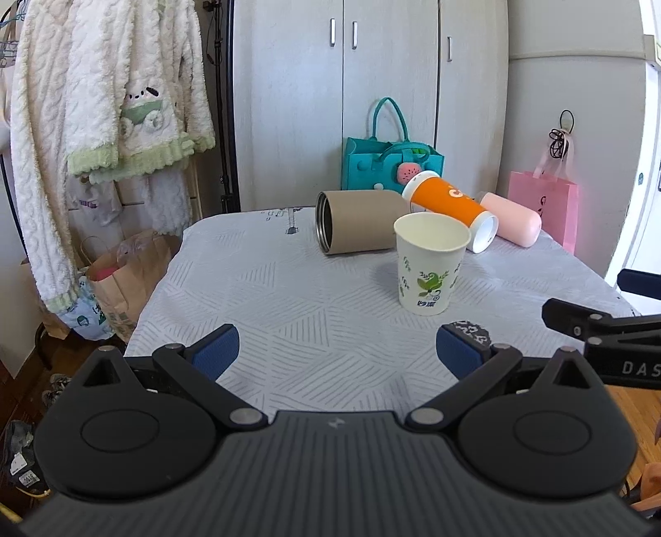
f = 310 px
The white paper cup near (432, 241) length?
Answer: approx. 3.8 inches
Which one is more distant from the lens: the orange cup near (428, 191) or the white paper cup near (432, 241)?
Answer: the orange cup
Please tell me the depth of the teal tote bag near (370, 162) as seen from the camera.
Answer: approx. 32.4 inches
